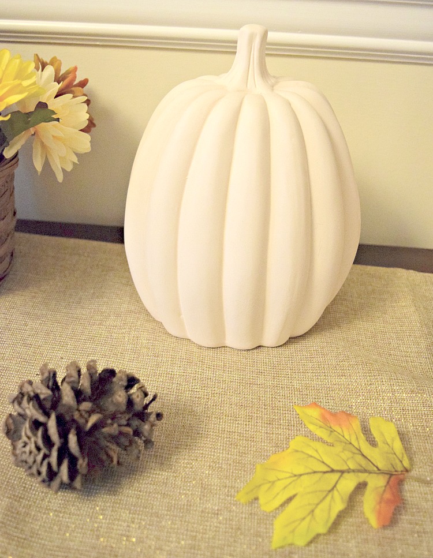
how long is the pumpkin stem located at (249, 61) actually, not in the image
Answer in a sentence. It comes to about 47 mm.
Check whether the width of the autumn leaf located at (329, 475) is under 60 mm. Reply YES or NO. NO
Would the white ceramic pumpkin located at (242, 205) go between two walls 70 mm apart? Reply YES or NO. NO
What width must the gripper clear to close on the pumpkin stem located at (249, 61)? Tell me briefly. Around 23 mm across.
